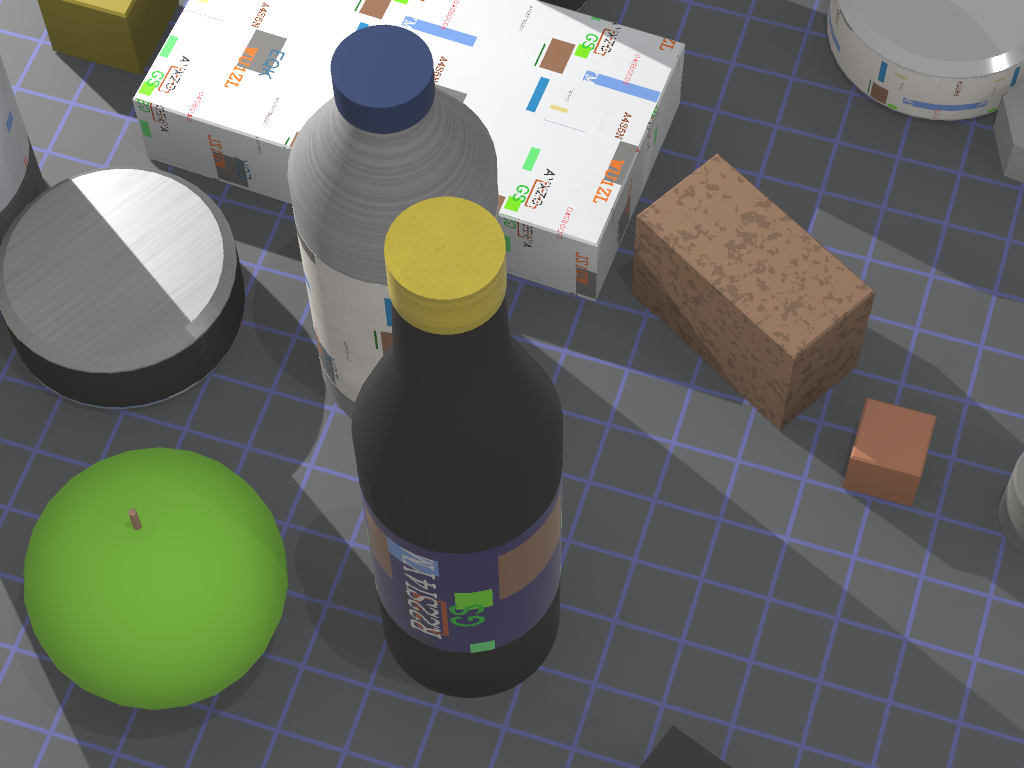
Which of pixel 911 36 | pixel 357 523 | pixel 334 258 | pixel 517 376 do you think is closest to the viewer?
pixel 517 376

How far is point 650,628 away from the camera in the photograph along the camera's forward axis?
2.461 feet

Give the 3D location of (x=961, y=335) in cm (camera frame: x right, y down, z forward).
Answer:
(16.1, -1.7, 80.3)

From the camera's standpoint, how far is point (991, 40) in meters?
0.823

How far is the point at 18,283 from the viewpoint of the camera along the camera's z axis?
2.550ft

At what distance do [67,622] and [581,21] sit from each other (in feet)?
0.975

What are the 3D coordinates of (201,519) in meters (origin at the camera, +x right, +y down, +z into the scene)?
(-0.096, 0.042, 0.690)

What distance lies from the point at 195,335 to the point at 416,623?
14.3 centimetres

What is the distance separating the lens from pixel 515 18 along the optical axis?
0.826 m

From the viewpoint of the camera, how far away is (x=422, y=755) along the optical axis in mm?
730

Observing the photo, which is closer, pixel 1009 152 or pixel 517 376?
pixel 517 376

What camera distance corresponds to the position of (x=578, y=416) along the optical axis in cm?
78.9

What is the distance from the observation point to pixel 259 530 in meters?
0.703

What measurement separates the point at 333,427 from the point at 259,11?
0.530ft

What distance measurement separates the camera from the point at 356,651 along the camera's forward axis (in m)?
0.747

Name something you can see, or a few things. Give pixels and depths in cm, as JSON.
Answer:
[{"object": "bottle", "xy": [460, 463], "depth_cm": 60.4}, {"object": "can", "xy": [121, 287], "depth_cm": 77.6}]

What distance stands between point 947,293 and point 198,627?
11.96 inches

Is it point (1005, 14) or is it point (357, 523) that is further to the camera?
point (1005, 14)
